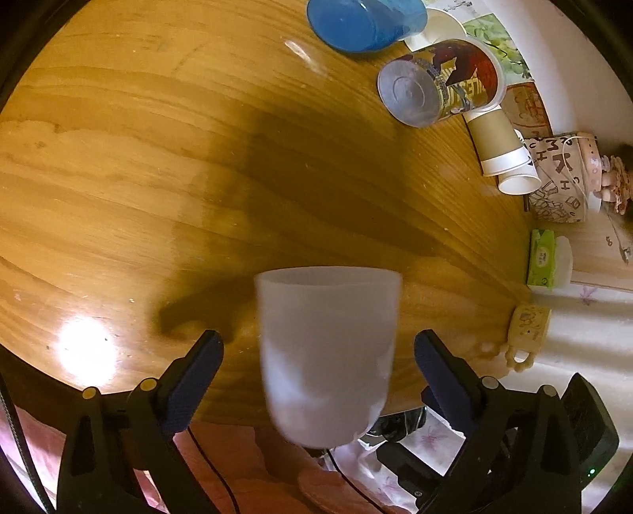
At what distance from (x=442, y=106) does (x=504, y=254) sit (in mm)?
286

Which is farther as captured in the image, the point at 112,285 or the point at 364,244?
the point at 364,244

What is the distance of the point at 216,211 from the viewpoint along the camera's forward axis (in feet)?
0.374

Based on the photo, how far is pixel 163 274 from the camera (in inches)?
4.08

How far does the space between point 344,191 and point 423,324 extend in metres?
0.137

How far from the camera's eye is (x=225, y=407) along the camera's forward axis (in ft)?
0.402

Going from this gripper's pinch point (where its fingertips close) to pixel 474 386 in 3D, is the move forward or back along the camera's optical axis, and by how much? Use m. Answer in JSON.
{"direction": "back", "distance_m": 0.068}

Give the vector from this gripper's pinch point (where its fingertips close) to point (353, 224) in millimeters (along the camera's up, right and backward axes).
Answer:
(60, 23, -23)

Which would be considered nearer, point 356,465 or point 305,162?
point 305,162

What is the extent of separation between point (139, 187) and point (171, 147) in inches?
1.03

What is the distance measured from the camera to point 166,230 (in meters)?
0.102

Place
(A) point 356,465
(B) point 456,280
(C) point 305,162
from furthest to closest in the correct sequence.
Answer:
1. (A) point 356,465
2. (B) point 456,280
3. (C) point 305,162

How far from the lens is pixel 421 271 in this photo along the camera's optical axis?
19.1 cm

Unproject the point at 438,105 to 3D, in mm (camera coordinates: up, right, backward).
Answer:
(106, 81, -122)

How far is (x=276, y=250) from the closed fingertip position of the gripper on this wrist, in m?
0.048

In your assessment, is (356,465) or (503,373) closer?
(503,373)

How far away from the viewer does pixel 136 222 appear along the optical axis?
9.4 centimetres

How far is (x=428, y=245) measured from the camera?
193 millimetres

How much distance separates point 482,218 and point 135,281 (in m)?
0.335

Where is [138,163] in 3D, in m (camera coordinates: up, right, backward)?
(0.051, -0.090, -0.090)

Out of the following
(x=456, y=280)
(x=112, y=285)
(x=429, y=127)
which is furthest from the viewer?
(x=456, y=280)

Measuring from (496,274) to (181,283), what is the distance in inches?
14.72

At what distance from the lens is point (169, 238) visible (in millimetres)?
104

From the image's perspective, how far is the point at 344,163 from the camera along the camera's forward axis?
0.480 feet

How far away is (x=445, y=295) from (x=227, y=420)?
0.701 feet

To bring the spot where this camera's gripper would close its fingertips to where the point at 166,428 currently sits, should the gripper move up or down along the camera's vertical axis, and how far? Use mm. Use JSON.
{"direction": "down", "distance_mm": 19}

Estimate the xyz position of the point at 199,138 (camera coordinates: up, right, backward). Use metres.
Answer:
(0.066, -0.061, -0.104)
